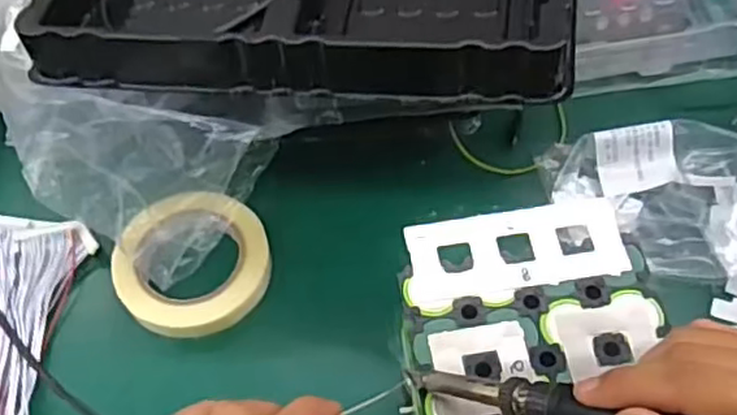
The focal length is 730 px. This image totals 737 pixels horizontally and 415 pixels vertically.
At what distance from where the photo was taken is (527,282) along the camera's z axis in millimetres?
401

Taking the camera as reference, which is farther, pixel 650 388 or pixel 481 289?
pixel 481 289

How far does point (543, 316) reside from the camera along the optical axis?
0.390 m

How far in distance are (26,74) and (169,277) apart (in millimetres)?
168

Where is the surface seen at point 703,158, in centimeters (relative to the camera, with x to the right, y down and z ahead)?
(25.7, -3.6, 56.5)

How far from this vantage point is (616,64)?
525mm

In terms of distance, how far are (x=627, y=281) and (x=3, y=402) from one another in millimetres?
426

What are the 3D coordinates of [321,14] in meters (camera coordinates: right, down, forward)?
(-0.031, -0.128, 0.521)

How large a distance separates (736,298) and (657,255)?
0.210 ft

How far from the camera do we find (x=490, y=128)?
63.9 centimetres

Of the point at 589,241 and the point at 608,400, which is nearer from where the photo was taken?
the point at 608,400

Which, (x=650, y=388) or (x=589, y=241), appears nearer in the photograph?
(x=650, y=388)

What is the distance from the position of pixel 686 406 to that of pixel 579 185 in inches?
13.13

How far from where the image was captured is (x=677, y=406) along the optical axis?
270 millimetres

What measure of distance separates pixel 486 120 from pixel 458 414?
0.338 metres

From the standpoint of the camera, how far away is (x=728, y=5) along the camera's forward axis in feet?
1.777

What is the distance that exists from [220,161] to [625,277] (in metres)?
0.261

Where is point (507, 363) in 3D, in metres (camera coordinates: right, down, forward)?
(0.073, 0.082, 0.375)

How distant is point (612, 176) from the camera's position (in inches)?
23.14

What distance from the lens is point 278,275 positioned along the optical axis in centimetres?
62.3

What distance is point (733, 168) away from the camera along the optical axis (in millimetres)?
580
